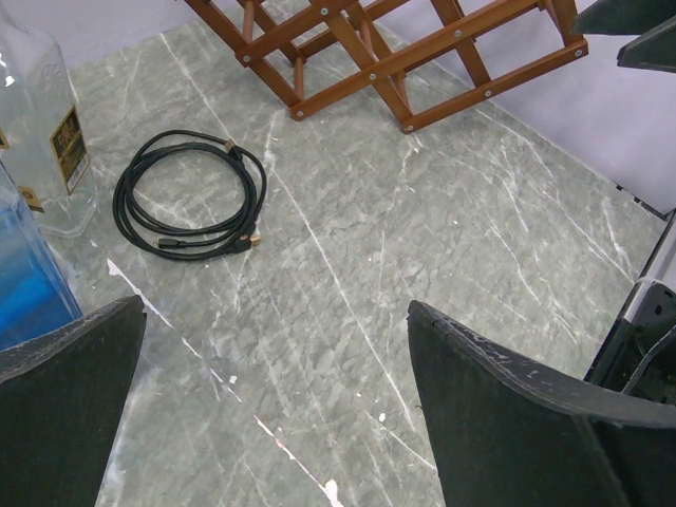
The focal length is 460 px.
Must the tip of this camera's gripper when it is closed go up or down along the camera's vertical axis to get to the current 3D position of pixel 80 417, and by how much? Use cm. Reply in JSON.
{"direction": "down", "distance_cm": 2.0}

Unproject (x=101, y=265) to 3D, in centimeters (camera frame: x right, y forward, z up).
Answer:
(-23.6, 43.4, -1.2)

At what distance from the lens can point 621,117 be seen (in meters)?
0.693

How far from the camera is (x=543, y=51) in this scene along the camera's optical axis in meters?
0.703

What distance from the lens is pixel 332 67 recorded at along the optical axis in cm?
68.5

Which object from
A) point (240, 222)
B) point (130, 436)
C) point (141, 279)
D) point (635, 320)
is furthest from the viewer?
point (635, 320)

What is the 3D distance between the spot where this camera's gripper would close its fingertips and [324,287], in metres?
0.338

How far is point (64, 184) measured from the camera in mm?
381

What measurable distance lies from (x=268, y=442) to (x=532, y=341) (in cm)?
30.7

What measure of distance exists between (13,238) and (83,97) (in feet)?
1.482

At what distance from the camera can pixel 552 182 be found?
26.56 inches

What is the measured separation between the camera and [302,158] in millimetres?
576

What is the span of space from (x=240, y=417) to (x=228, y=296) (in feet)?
0.392

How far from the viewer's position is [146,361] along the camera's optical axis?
39.7 centimetres

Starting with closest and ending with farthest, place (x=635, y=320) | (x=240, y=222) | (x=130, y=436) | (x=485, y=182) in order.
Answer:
(x=130, y=436) → (x=240, y=222) → (x=635, y=320) → (x=485, y=182)

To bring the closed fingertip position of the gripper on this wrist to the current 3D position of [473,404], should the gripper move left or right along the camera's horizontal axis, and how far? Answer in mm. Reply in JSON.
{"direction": "right", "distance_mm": 49}

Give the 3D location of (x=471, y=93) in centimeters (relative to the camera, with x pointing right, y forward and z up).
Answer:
(17.0, 60.7, 20.7)

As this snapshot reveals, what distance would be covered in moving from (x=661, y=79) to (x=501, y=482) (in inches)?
28.85

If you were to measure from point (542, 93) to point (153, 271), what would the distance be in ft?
2.065

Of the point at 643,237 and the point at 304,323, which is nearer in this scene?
the point at 304,323

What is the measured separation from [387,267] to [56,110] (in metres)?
0.354

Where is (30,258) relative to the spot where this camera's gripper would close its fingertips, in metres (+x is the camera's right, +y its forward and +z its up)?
(-0.116, 0.042, 0.016)

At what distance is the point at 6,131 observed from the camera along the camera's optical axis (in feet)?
1.053

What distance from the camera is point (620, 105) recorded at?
2.240 ft

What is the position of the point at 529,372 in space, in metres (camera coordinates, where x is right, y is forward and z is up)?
(0.037, 0.091, -0.023)

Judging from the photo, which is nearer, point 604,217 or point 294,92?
point 294,92

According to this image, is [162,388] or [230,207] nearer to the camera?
[162,388]
